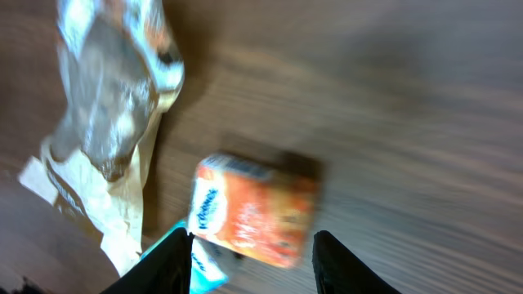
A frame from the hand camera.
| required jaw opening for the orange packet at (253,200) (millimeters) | 75 |
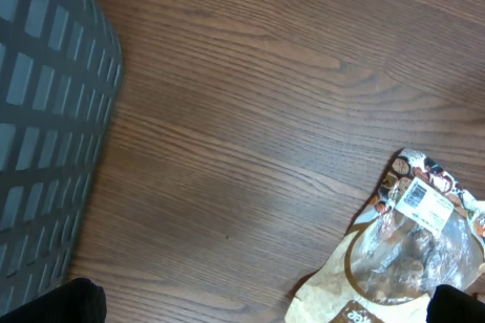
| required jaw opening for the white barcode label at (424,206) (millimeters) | 49 |
